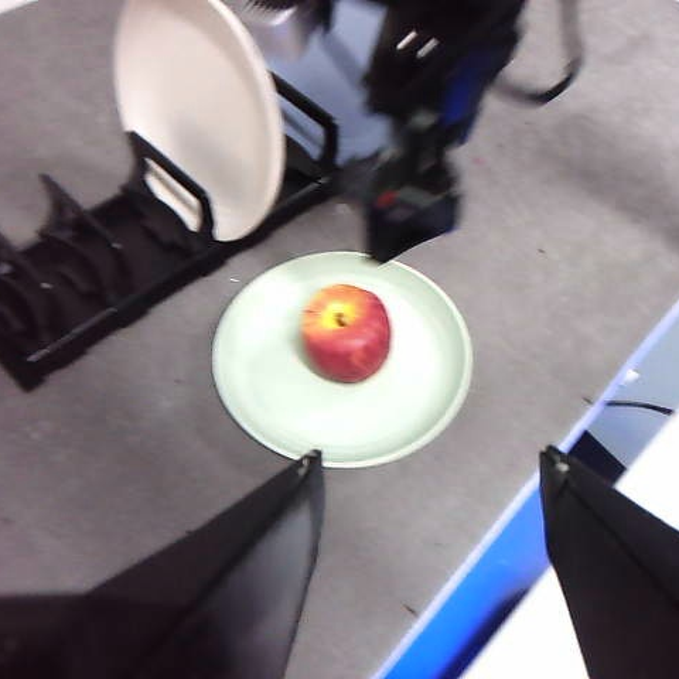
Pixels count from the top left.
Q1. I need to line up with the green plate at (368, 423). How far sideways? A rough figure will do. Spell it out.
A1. left: five centimetres

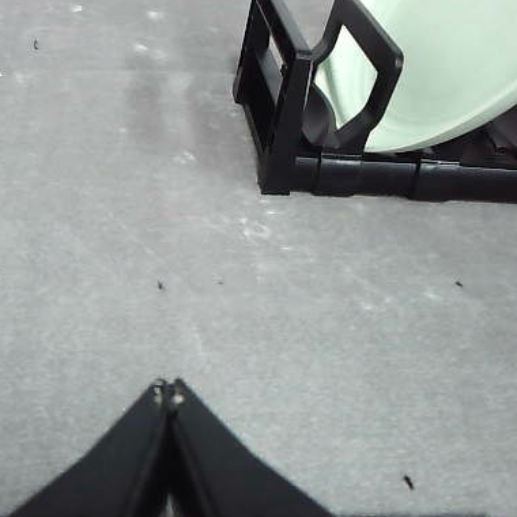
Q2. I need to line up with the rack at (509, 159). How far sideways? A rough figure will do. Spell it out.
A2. right: twenty-one centimetres

